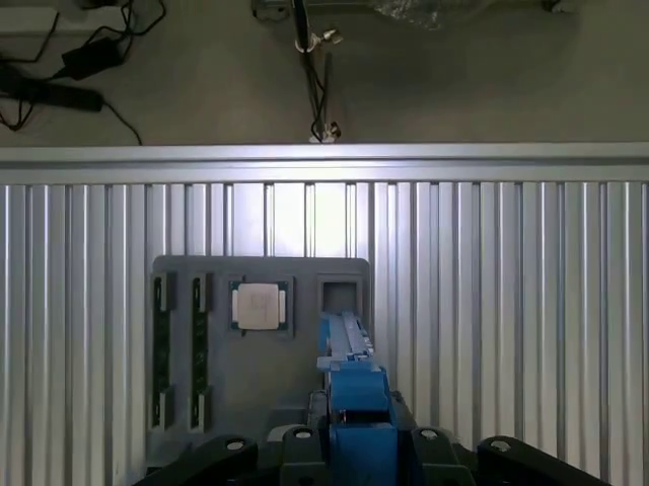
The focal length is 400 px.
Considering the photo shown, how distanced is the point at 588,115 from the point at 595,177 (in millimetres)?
1045

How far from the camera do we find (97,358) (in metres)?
0.388

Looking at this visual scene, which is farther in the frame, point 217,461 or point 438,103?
point 438,103

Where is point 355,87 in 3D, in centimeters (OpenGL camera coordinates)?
(9.7, 49.1, -121.8)

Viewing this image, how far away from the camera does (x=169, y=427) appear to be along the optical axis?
372mm

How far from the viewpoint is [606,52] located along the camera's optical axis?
120.8 cm

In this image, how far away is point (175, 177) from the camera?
0.386 meters

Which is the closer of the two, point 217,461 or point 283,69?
point 217,461

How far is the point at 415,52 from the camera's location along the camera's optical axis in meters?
1.220

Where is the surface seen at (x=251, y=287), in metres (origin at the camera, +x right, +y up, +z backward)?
(-0.065, -0.036, -0.362)

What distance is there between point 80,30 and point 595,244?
148.7cm

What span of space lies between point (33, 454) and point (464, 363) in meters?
0.429

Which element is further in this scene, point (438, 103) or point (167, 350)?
point (438, 103)

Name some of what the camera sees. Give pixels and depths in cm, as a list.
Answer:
- fixture tray [259, 404]: 37.4 cm
- floor [203, 86]: 124.6 cm

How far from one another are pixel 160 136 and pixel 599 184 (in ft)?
3.927

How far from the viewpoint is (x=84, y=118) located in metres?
1.250

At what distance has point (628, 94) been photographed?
1.199 m

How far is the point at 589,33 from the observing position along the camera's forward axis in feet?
3.978
